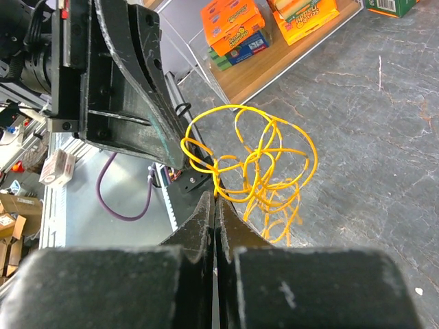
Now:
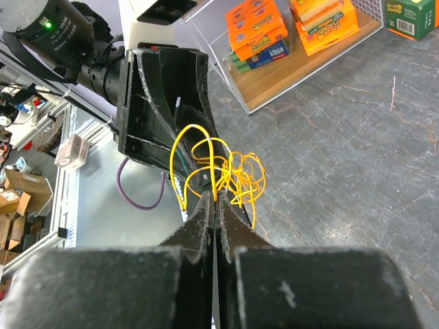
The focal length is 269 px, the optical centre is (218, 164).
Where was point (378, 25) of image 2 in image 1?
[358, 7]
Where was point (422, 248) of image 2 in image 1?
[428, 235]
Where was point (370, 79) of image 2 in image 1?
[355, 62]
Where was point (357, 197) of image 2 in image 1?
[352, 186]
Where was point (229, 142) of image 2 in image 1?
[215, 142]
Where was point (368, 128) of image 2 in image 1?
[357, 112]
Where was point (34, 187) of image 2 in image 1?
[29, 209]
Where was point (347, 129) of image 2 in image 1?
[335, 116]
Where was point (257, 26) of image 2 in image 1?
[232, 18]
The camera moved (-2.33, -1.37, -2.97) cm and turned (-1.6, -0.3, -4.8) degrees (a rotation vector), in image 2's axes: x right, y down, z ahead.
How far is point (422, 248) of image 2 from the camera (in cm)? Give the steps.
In image 1: (428, 235)
Lens distortion: small
With the camera's turn undone = (428, 235) rotated by (1.6, 0.3, 4.8) degrees = (422, 245)
Shift in y = 245 − 248 = -3 px, too small to triangulate
Estimated depth ≈ 32.9 cm
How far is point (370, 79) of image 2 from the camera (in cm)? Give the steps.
In image 1: (355, 62)
Lens distortion: small
With the camera's turn undone = (355, 62) rotated by (1.6, 0.3, 4.8) degrees = (367, 65)
Shift in y = 65 − 79 = -14 px
Pixels from centre = 65 − 164 = -99 px
Depth = (focal length × move down − pixels from centre × move ahead) ÷ shift = (269 × (-1.37) − (-99) × (-2.97)) ÷ (-14) = (-368.53 − 294.03) ÷ (-14) = -662.56 ÷ (-14) = 47.3 cm
